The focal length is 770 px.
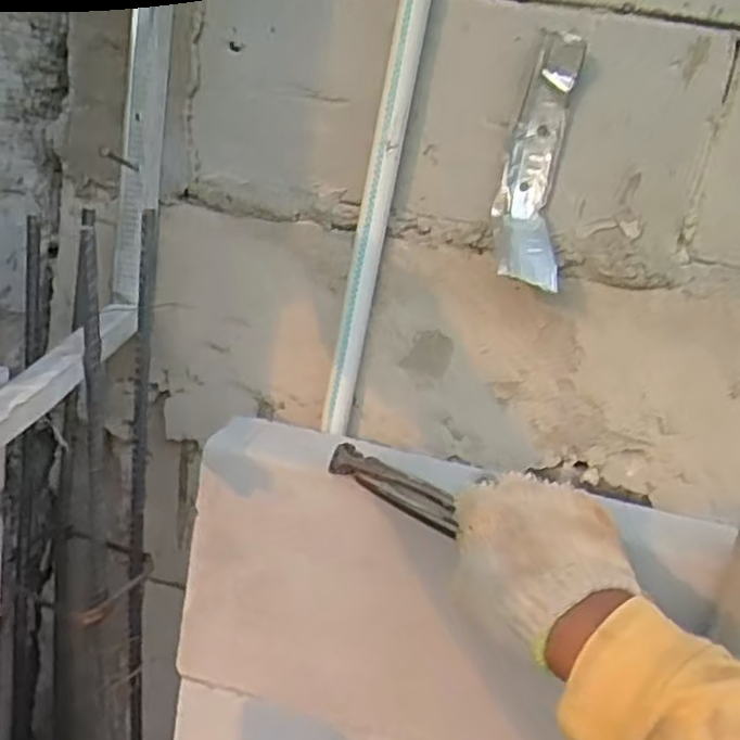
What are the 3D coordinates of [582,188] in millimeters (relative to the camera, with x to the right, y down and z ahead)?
(154, -132, 560)

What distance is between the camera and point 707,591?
483mm

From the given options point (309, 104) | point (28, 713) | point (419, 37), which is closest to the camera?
point (419, 37)

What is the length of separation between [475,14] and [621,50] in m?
0.10

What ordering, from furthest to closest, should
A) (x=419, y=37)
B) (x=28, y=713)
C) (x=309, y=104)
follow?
1. (x=28, y=713)
2. (x=309, y=104)
3. (x=419, y=37)

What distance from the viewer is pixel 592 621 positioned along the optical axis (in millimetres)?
389

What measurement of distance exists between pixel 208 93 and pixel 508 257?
0.27m

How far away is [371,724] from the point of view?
0.57 metres

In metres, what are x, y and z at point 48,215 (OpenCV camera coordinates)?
(-0.267, -0.128, 0.641)

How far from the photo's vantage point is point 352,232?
595 millimetres

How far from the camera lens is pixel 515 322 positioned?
581 mm

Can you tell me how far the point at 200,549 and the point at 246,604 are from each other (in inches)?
2.11

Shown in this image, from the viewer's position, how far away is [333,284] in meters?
0.61

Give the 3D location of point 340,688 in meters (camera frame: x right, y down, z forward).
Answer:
(-0.022, 0.236, 0.571)

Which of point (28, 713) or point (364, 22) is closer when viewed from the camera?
point (364, 22)

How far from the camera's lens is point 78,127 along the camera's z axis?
2.032 ft

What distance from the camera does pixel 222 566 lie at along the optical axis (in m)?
0.57

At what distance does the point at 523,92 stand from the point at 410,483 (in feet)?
0.93

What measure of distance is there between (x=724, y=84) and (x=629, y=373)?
0.679 ft

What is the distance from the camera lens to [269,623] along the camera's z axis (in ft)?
1.88

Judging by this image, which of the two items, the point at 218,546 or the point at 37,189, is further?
the point at 37,189

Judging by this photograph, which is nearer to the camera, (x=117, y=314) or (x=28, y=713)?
(x=117, y=314)

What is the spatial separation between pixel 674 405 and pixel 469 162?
9.15 inches
